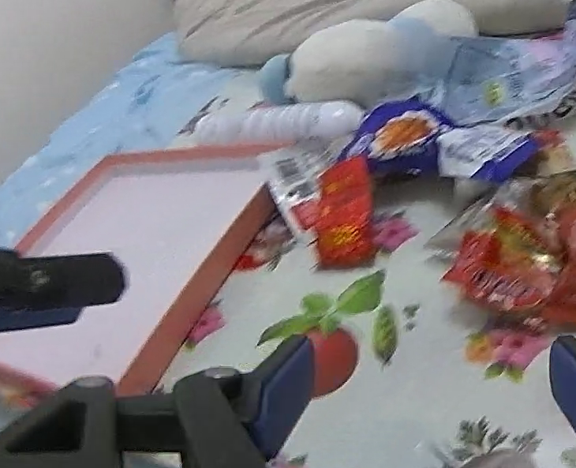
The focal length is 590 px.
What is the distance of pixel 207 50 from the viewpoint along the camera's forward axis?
1037mm

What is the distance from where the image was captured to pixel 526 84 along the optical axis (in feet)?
1.88

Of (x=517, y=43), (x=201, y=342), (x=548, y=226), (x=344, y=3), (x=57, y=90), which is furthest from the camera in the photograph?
(x=57, y=90)

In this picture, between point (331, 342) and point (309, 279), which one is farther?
point (309, 279)

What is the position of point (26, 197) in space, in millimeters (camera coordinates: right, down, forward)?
(-422, -51, 867)

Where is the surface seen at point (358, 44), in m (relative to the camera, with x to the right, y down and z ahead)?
(0.071, -0.203, 0.603)

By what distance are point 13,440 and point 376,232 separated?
45.7 centimetres

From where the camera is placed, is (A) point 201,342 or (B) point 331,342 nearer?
(B) point 331,342

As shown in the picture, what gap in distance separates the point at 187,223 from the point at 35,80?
1.21 meters

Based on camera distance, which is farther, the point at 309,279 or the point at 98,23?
the point at 98,23

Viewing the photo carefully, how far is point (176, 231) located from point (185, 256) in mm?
51

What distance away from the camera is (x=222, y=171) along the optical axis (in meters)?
0.70

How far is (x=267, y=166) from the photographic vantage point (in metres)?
0.59

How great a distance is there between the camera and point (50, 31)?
5.236 ft

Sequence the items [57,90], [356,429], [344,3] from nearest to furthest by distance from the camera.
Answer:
1. [356,429]
2. [344,3]
3. [57,90]

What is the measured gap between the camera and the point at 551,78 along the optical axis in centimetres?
55.7

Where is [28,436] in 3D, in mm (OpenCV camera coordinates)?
(-41, 30, 79)

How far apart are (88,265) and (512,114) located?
1.523 feet

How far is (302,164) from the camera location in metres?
0.59

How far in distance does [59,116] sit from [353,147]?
137.6cm

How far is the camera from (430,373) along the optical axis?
1.227 feet

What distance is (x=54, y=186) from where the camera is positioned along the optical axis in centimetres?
85.9

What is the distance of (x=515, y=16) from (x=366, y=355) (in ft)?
1.73
